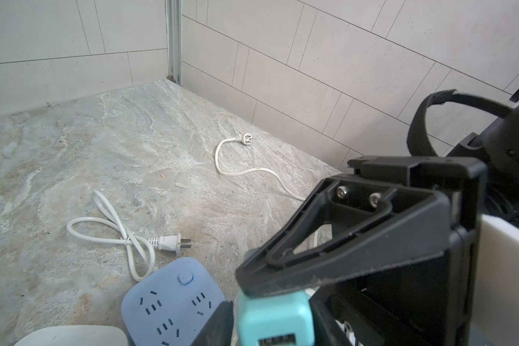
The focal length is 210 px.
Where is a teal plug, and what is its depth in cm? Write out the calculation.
Position in the image: (275, 320)
Endpoints: (237, 327), (313, 327)
Size in pixels = 313 − 237 = 76 px
Real size ≈ 2.6 cm
Depth = focal length × real size / size in pixels = 210 × 2.6 / 76 = 7.2 cm
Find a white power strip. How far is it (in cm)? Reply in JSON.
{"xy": [72, 345], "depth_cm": 20.2}
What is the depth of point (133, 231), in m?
0.323
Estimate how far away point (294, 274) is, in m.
0.076
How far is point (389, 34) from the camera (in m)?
0.484
